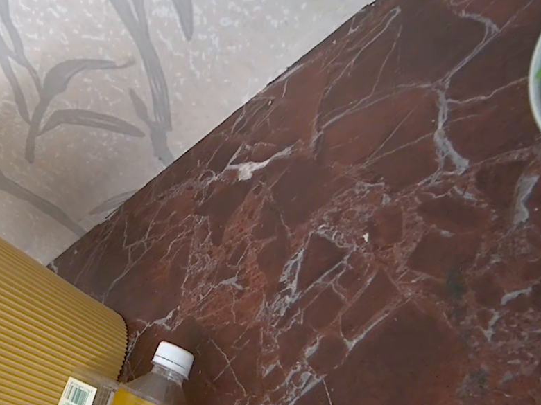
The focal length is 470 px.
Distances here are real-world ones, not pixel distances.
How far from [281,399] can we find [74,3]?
421mm

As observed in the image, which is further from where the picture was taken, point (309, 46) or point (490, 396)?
point (309, 46)

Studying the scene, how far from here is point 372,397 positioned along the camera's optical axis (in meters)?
0.292

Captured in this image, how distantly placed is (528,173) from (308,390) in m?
0.177

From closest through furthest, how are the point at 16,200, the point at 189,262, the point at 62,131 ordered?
the point at 189,262 → the point at 62,131 → the point at 16,200

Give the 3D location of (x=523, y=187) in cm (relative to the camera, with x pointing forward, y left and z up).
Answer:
(31.1, -13.7, 0.6)

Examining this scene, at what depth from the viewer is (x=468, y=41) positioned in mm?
396

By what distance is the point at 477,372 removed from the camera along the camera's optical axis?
0.885ft

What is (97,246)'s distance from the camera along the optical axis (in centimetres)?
61.7

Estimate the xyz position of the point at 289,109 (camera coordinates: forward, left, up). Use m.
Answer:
(0.494, -0.013, 0.086)

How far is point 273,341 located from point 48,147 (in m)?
0.417

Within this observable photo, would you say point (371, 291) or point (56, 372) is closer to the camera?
point (371, 291)

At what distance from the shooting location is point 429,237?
0.327 m

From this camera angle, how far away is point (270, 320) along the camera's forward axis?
0.368m

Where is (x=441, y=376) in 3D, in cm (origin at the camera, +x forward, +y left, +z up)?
(27.8, -8.9, -9.0)

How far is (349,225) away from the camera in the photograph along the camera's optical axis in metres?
0.371

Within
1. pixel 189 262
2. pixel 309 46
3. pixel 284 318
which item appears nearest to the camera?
pixel 284 318

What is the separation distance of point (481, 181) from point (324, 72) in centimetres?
20.5

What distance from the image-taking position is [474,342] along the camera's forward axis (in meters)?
0.280

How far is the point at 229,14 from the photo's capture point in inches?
20.18

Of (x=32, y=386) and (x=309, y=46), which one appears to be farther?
(x=309, y=46)

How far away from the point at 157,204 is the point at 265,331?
0.856 feet

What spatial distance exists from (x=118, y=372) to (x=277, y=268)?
0.198 m
